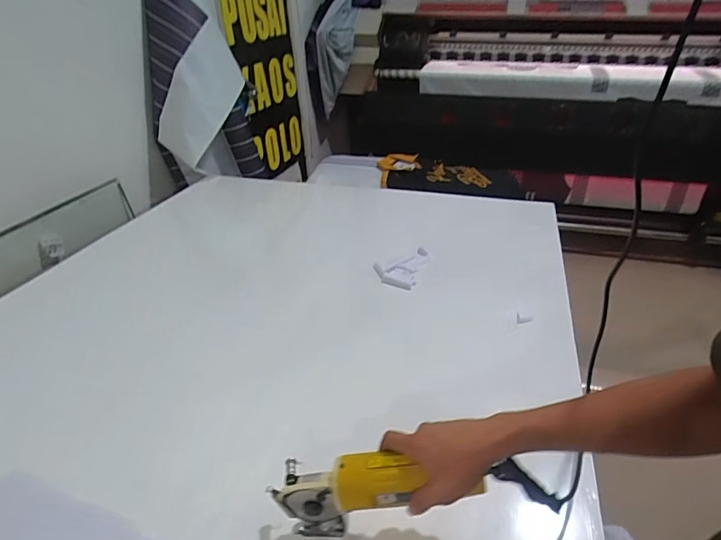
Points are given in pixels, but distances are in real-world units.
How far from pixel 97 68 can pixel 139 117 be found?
19.6 cm

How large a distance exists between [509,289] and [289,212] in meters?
0.80

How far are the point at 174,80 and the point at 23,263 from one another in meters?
0.80

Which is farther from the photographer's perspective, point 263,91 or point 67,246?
point 263,91

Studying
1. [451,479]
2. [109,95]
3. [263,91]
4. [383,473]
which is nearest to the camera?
[451,479]

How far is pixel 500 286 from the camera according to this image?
4.807ft

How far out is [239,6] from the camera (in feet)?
7.62

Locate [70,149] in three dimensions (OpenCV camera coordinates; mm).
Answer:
(-909, -381, 1533)

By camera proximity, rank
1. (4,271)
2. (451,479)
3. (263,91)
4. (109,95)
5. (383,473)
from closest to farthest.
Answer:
1. (451,479)
2. (383,473)
3. (4,271)
4. (109,95)
5. (263,91)

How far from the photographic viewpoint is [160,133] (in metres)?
1.74

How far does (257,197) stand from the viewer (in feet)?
5.26

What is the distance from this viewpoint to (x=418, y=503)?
48.5 centimetres

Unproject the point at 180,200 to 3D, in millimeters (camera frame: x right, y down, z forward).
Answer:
(-553, -217, 1470)

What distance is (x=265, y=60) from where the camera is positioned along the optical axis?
2525mm

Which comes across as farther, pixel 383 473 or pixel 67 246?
pixel 67 246

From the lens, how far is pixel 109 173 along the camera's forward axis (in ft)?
5.37

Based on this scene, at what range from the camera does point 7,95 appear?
4.495 ft

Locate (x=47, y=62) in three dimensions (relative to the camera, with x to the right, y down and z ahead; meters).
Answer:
(-0.898, -0.603, 1.409)

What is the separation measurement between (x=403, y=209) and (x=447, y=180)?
32.3 centimetres

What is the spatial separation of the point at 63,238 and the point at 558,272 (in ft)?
5.04

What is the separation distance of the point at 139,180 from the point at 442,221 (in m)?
1.10

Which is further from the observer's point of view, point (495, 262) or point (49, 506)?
point (495, 262)

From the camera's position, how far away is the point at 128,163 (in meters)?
1.69
